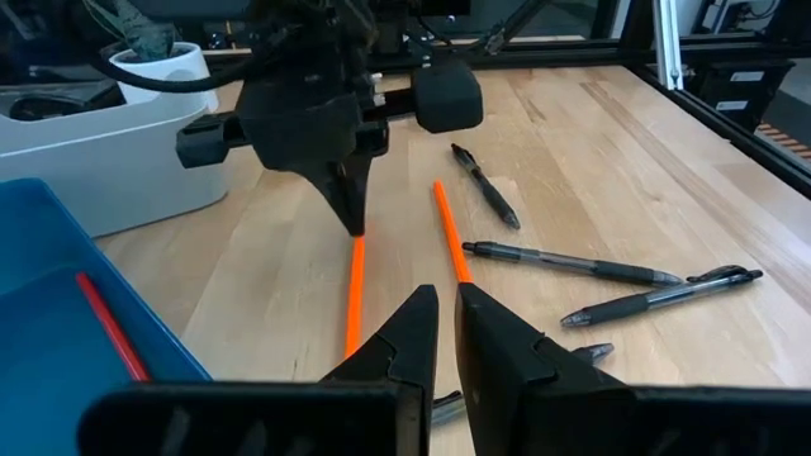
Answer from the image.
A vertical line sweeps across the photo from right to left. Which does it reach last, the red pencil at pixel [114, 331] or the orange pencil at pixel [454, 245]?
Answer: the red pencil
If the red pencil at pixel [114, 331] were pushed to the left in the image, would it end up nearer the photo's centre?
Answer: no
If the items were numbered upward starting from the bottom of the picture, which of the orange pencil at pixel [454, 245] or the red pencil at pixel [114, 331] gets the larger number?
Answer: the orange pencil
